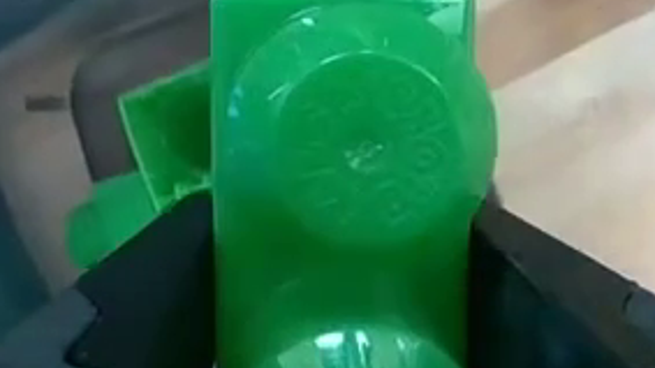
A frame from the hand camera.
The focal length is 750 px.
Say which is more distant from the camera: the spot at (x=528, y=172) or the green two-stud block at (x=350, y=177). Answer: spot at (x=528, y=172)
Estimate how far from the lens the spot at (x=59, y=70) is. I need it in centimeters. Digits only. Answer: 24.8
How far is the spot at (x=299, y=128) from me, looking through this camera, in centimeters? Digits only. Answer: 8.0
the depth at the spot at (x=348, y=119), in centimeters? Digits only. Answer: 8.0
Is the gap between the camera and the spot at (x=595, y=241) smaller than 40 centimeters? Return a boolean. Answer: True
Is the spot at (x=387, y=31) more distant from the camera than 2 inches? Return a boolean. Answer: True
